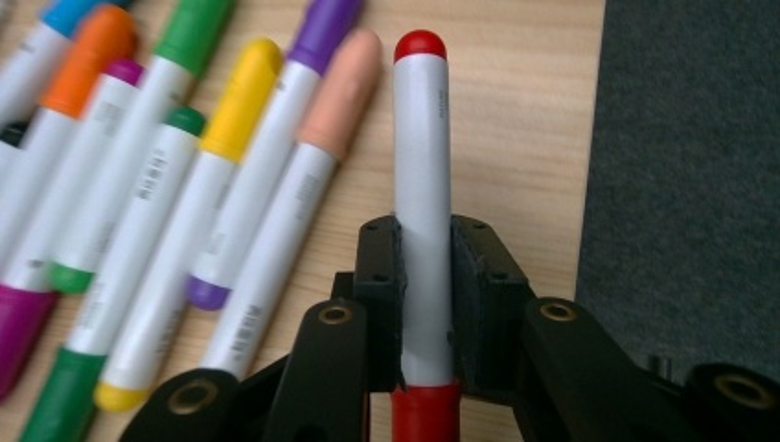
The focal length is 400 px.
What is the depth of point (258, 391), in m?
0.064
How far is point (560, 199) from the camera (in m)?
0.139
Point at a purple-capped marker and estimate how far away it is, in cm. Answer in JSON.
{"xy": [217, 284], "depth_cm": 13.1}
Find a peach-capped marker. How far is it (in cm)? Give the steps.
Pixel: (328, 124)
Edges: (275, 194), (314, 211)
Apparent size = sqrt((314 - 275)^2 + (211 - 194)^2) = 43 px
True size: about 1.4 cm
Distance = focal length * true size / apparent size = 400 * 1.4 / 43 = 13.0 cm
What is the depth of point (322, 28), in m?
0.142
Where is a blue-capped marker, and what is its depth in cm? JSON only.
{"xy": [30, 67], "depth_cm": 15.2}
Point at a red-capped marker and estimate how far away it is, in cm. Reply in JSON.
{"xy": [425, 420], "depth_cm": 8.8}
